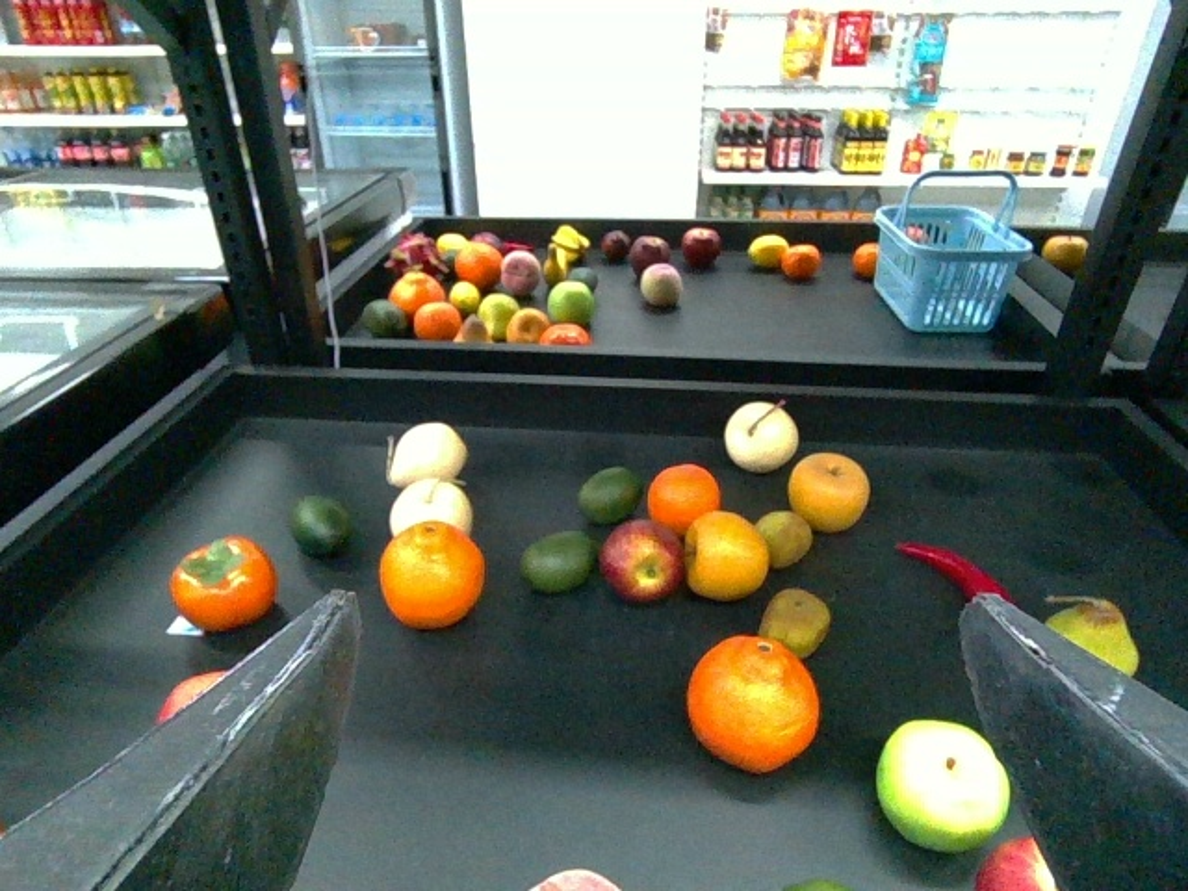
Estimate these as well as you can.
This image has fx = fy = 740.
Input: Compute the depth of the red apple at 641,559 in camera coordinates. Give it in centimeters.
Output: roughly 70.8 centimeters
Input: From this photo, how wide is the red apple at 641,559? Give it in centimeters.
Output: roughly 7.9 centimeters
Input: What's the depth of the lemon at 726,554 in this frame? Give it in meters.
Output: roughly 0.707 meters
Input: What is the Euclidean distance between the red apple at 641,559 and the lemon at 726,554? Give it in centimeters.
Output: roughly 8.2 centimeters
